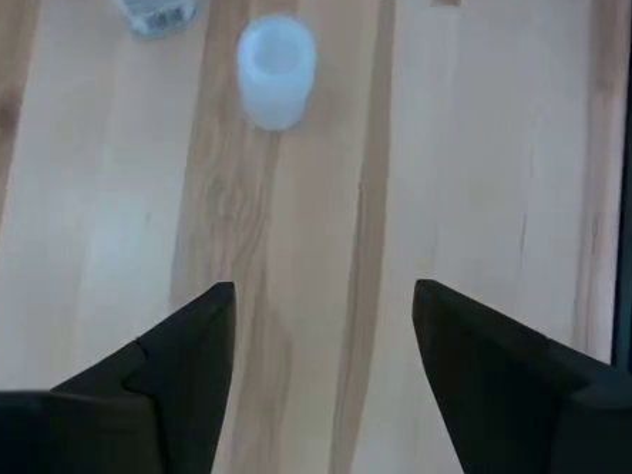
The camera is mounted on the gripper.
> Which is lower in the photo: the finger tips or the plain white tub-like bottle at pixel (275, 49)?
the finger tips
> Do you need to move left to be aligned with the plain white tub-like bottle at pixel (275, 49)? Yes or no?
yes
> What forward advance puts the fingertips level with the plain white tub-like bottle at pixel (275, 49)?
~9.9 cm
